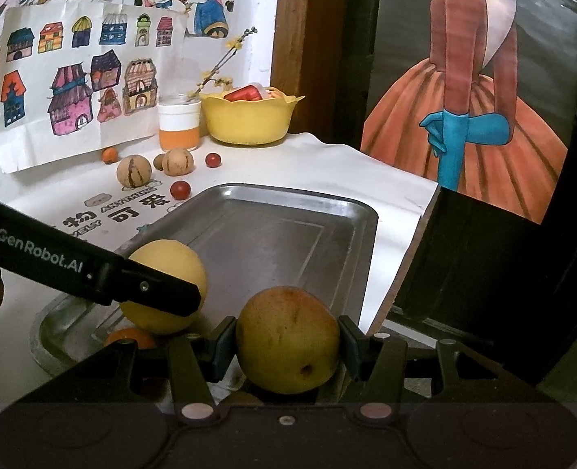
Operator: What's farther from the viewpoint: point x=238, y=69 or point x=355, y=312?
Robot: Point x=238, y=69.
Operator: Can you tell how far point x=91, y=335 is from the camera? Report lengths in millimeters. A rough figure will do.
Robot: 164 millimeters.
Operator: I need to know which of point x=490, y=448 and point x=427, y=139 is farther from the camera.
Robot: Point x=427, y=139.
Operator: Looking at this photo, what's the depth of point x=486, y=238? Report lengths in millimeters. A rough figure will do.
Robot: 761 millimeters.
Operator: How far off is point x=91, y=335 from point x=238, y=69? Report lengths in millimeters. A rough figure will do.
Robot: 676 millimeters.
